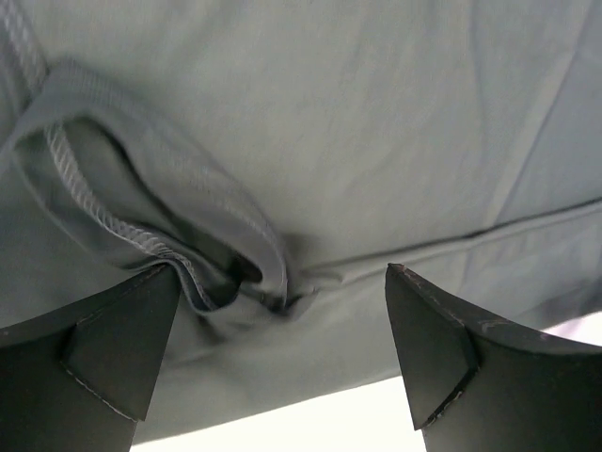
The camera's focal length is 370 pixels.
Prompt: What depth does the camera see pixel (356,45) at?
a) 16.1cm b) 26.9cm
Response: a

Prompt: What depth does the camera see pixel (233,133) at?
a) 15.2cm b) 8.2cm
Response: a

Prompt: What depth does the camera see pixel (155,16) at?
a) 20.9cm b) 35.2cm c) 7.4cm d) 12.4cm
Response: d

